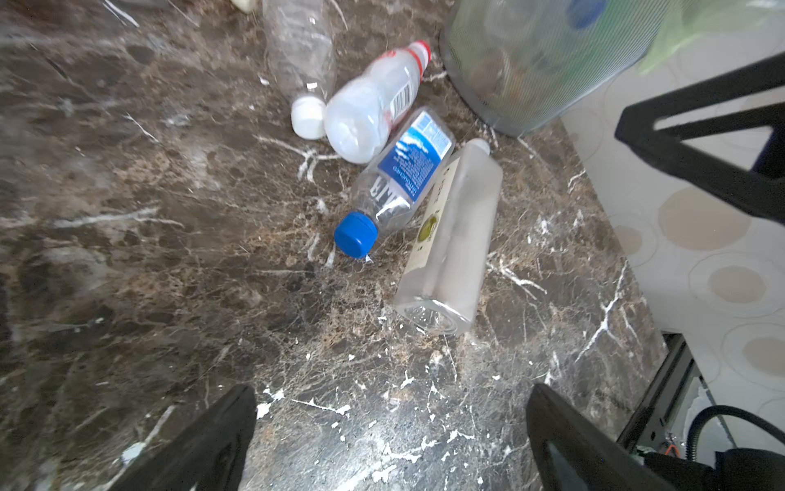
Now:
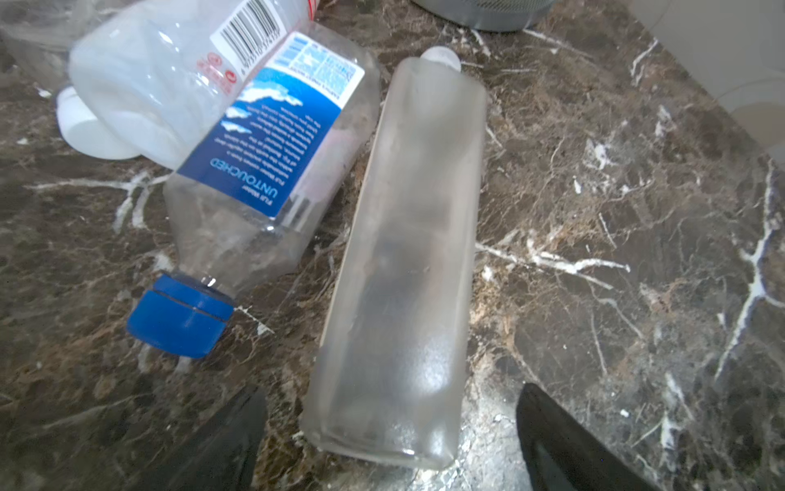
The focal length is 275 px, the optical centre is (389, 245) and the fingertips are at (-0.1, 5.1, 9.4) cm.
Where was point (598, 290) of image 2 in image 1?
[529, 298]
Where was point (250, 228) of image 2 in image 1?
[401, 203]
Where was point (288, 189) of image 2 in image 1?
[420, 191]
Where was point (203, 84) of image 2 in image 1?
[384, 124]
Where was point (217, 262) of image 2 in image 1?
[382, 214]
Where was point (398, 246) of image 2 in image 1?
[461, 232]
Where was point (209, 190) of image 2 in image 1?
[391, 180]
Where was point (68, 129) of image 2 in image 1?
[300, 120]
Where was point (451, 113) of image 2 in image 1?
[487, 180]
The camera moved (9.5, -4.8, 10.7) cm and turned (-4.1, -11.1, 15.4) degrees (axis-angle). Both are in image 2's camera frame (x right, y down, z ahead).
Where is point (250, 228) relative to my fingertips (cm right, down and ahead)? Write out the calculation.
Match in image 1: (401, 203)
Lens distortion: small
With the camera's turn undone = (401, 203) rotated by (4.1, 11.1, -15.4) degrees = (441, 172)
Disparity in x = 441 − 250 = 191 px
Pixels from centre = 441 − 389 = 52 px
Depth = (focal length × move right − pixels from centre × move ahead) ÷ disparity = (275 × 9.5 − 52 × 10.7) ÷ 191 = (2612.5 − 556.4) ÷ 191 = 2056.1 ÷ 191 = 10.8 cm
Right of the camera = (x − centre x) × depth ÷ focal length = (250 − 389) × 10.8 ÷ 275 = -5.5 cm
Down from the camera = (y − centre y) × depth ÷ focal length = (228 − 245) × 10.8 ÷ 275 = -0.7 cm
Offset = (right, down, depth) − fingertips = (-5.5, -0.7, 10.8) − (-0.1, 5.1, 9.4) = (-5.4, -5.8, 1.4) cm
Between the fingers? no
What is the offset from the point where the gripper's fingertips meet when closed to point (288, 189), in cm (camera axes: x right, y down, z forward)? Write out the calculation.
Match in image 1: (420, 191)
Lens distortion: small
With the camera's turn undone = (420, 191) rotated by (4.1, 11.1, -15.4) degrees = (457, 154)
Disparity in x = 457 − 288 = 169 px
Pixels from centre = 457 − 389 = 68 px
Depth = (focal length × move right − pixels from centre × move ahead) ÷ disparity = (275 × 9.5 − 68 × 10.7) ÷ 169 = (2612.5 − 727.6) ÷ 169 = 1884.9 ÷ 169 = 11.2 cm
Right of the camera ≈ -4.1 cm
Down from the camera ≈ -2.1 cm
Offset = (right, down, depth) − fingertips = (-4.1, -2.1, 11.2) − (-0.1, 5.1, 9.4) = (-4.0, -7.2, 1.8) cm
Between the fingers? no
